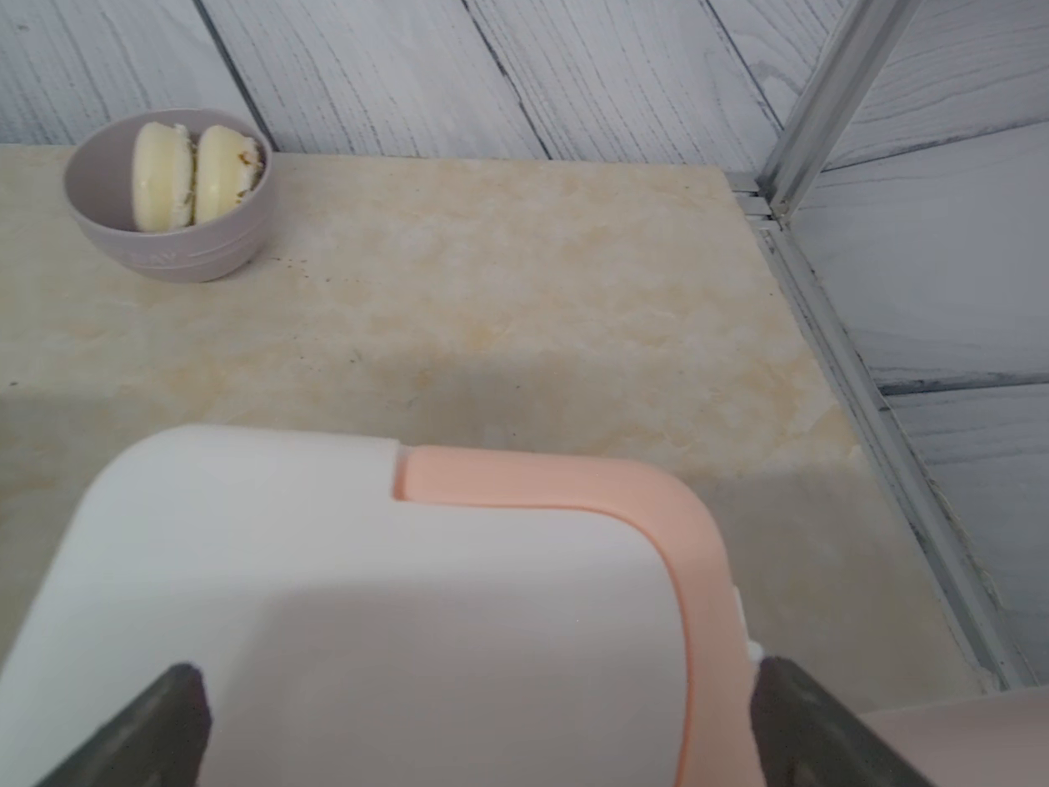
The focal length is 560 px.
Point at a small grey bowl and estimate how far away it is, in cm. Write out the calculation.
Location: (203, 251)
Edge pixels: (65, 195), (275, 195)
Size in pixels = 275 - 65 = 210 px
Actual size ~ 11.3 cm
Distance = focal length * actual size / size in pixels = 560 * 11.3 / 210 = 30.1 cm
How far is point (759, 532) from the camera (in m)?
0.30
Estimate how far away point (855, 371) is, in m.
0.38
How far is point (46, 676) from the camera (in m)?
0.10
